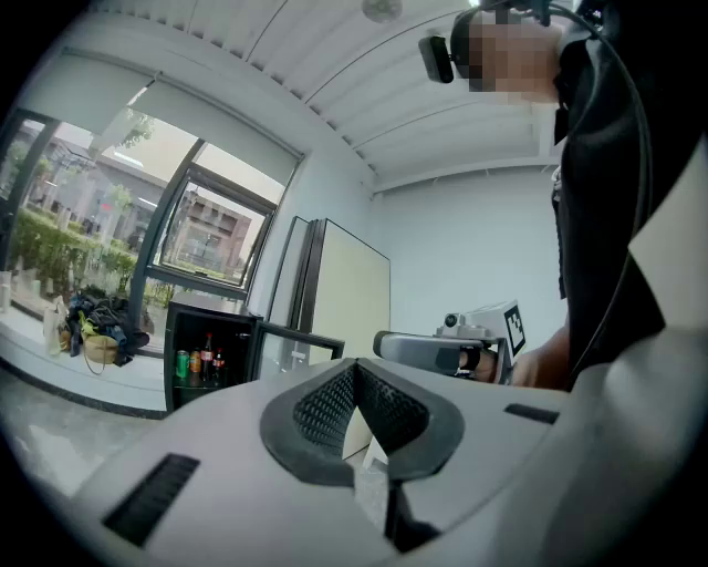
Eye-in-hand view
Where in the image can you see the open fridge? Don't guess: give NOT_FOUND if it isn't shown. x=207, y=311
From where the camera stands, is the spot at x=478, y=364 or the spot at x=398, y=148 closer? spot at x=478, y=364
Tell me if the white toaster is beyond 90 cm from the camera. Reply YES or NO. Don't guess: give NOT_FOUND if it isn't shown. NOT_FOUND
